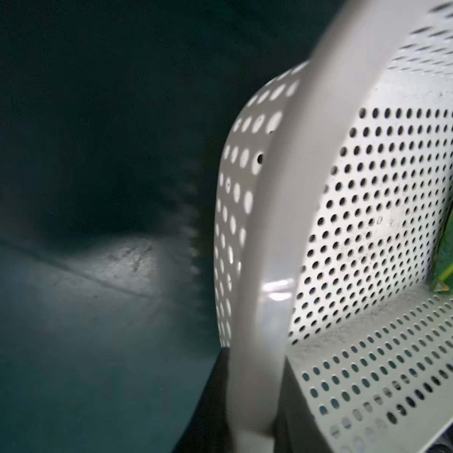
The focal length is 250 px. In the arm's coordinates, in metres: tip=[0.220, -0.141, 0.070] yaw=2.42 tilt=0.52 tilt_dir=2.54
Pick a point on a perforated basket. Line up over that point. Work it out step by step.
Perforated basket: pixel (336, 257)
Going straight down, the gripper lands at: (199, 275)
Gap right in the image: about 0.101 m
Gap up in the image: about -0.015 m, ignoring height (the point only appears above the landing spot because of the viewpoint)
Image right, in the arm's axes = (cos(yaw), sin(yaw)) = (cos(2.42), sin(2.42)) = (-0.751, 0.661)
Image up, in the arm's axes = (-sin(yaw), cos(yaw)) = (-0.661, -0.751)
Move = gap right * image right + gap up * image up = 0.101 * (-0.751, 0.661) + (-0.015) * (-0.661, -0.751) = (-0.066, 0.078) m
Goal = tip + move = (0.220, -0.141) + (-0.066, 0.078) = (0.154, -0.063) m
Length of the move = sqrt((-0.066)^2 + 0.078^2) = 0.102 m
Lined up before moving (within 0.02 m)? 0.102 >= 0.02, so no
